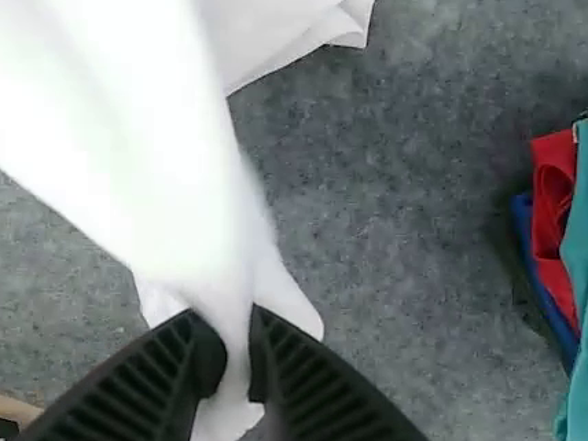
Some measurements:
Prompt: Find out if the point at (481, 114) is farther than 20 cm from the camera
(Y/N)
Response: Y

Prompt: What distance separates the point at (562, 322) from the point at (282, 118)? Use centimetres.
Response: Approx. 14.0 cm

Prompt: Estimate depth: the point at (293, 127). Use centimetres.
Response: Approx. 24.8 cm

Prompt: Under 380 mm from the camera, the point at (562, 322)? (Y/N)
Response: Y

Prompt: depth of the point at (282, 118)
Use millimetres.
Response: Approx. 246 mm

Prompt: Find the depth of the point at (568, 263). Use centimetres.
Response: Approx. 22.5 cm

